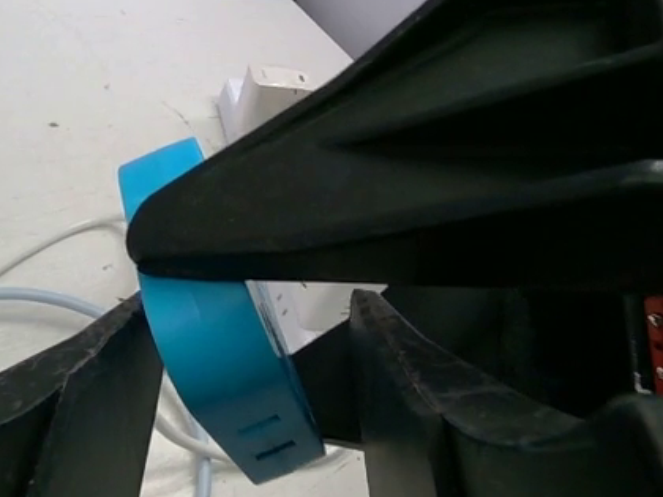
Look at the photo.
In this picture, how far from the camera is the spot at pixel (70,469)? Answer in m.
0.080 m
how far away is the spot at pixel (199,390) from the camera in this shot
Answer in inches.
3.8 in
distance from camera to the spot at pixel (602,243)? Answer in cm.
7.2 cm
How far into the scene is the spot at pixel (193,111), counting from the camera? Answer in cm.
54.6 cm
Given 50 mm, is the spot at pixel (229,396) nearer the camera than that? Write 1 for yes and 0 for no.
0
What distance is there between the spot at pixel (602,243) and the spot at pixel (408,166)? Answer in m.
0.029 m
